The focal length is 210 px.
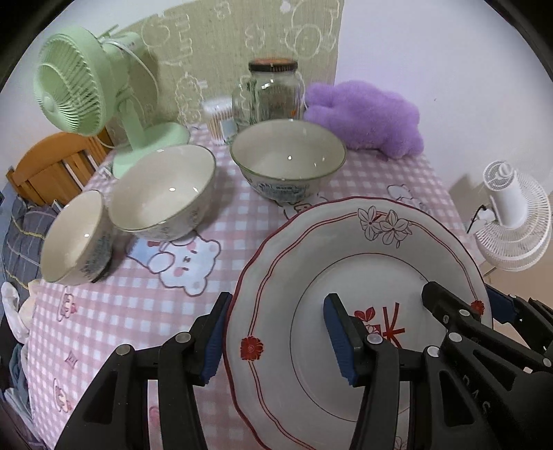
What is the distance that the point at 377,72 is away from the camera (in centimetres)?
26.8

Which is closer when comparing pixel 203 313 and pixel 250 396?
pixel 250 396

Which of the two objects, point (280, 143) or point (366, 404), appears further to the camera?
point (280, 143)

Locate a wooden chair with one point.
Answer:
(52, 166)

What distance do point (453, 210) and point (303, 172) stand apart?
0.256m

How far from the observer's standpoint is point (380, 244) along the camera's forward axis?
0.442ft

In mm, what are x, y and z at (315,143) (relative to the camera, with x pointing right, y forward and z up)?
(45, 239, 121)

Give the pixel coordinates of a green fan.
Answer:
(80, 90)

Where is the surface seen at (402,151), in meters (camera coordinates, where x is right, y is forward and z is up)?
(0.212, 0.297, 0.156)

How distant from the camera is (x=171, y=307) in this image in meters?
0.186

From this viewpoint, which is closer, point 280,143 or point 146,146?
point 280,143

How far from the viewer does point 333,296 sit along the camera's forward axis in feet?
0.363

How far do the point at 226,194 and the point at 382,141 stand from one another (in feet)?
0.870

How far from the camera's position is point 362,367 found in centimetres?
6.4

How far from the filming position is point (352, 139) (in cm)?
30.0

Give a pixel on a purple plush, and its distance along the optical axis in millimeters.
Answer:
[366, 118], 275 millimeters

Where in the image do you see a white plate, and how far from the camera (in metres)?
[373,263], 0.135 metres

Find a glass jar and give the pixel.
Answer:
(273, 92)

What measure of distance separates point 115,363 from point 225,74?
17.17 inches

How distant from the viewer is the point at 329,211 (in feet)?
0.422

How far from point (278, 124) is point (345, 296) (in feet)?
0.724

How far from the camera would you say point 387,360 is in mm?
60
